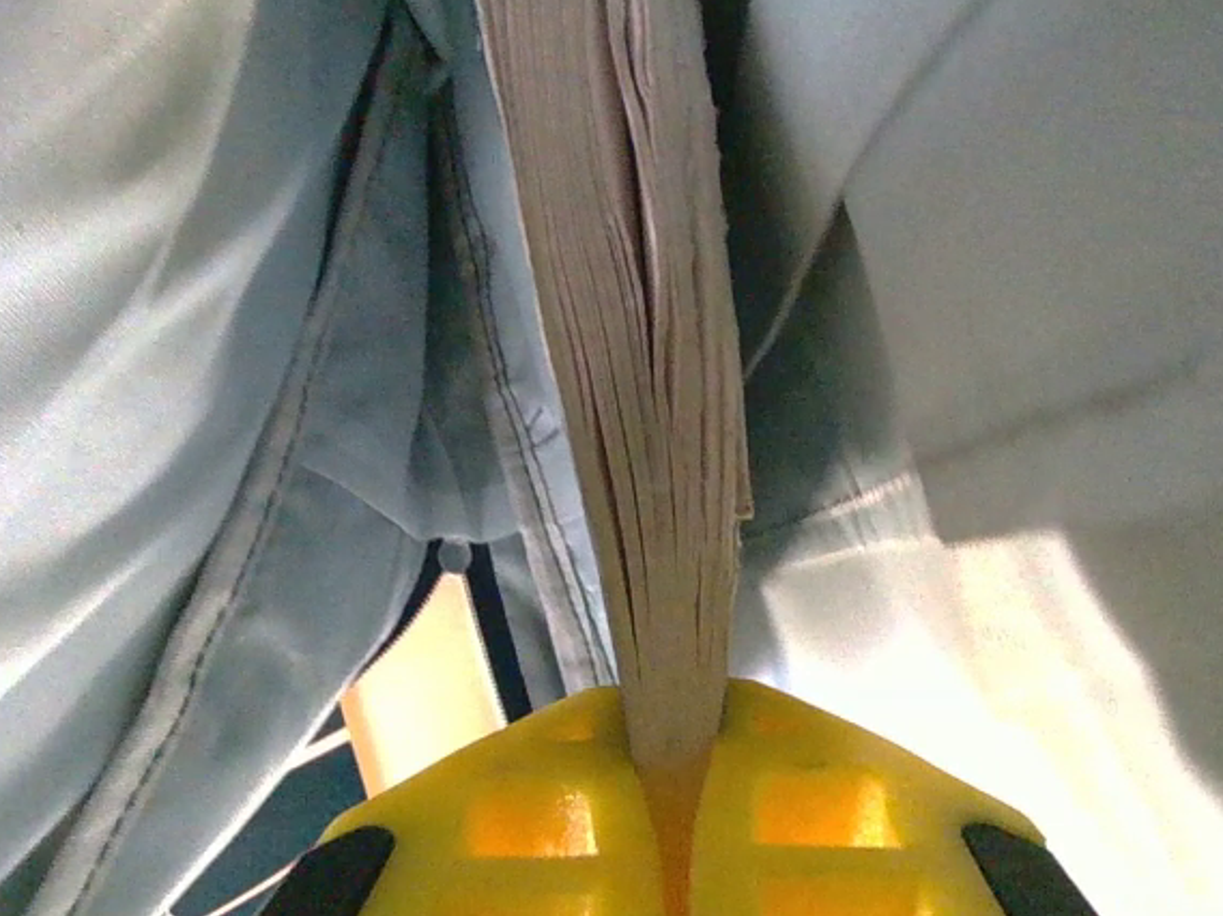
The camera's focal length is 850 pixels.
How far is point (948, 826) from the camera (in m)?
0.062
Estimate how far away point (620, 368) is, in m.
0.081
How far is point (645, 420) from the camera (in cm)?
8.1
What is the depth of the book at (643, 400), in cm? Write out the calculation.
Real size ≈ 1.8 cm
Endpoints: (564, 414), (740, 384)
Apparent size = √((740 − 564)² + (414 − 384)²) = 179 px
Distance = focal length × real size ÷ apparent size = 850 × 1.8 ÷ 179 = 8.5 cm
